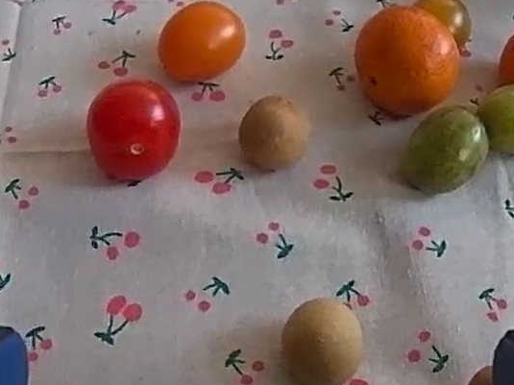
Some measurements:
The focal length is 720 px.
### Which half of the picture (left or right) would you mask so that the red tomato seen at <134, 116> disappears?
left

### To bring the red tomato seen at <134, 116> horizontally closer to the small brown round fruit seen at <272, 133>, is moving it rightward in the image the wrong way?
no

